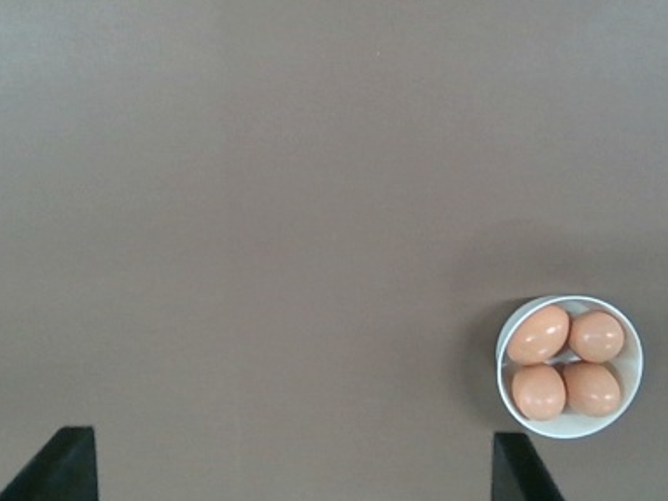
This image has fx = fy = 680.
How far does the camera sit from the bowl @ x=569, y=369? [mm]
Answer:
approximately 558 mm
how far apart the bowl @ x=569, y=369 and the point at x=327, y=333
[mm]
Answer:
approximately 202 mm
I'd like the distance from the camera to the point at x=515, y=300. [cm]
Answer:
approximately 57.4 cm
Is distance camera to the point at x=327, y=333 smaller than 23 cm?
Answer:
no
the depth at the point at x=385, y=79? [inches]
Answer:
approximately 21.1 in
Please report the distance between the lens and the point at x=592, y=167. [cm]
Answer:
approximately 55.4 cm
